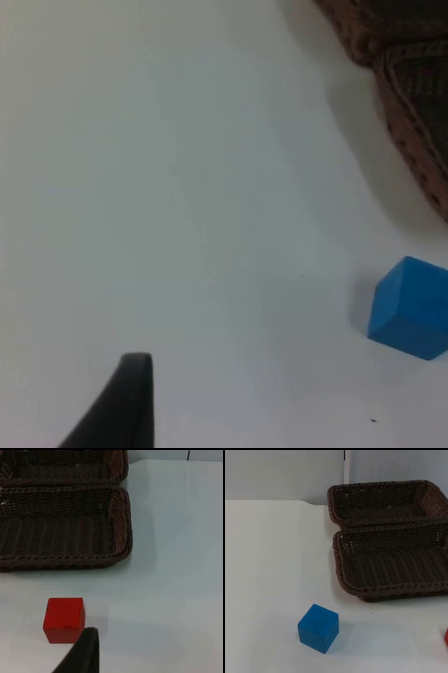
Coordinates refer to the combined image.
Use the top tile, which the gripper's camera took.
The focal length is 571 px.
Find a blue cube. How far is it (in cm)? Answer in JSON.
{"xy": [417, 307], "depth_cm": 39.2}
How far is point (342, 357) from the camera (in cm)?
41.9
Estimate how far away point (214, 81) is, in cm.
54.7
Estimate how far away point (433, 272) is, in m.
0.41
